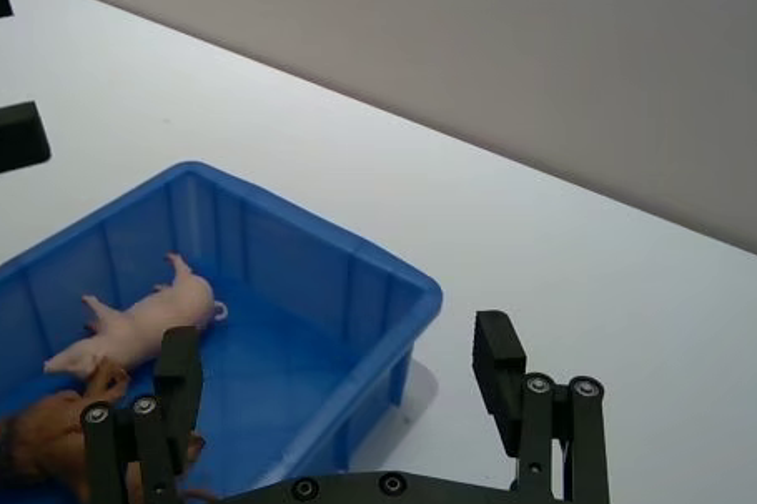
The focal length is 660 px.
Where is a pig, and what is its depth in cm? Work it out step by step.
Location: (127, 336)
Edge pixels: (43, 365), (208, 282)
Size in pixels = √((208 - 43)² + (365 - 282)²) = 185 px
True size ≈ 9.2 cm
Distance = focal length × true size / size in pixels = 660 × 9.2 / 185 = 32.8 cm
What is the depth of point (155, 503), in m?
0.126
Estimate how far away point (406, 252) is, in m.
0.440
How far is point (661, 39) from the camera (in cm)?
43.0
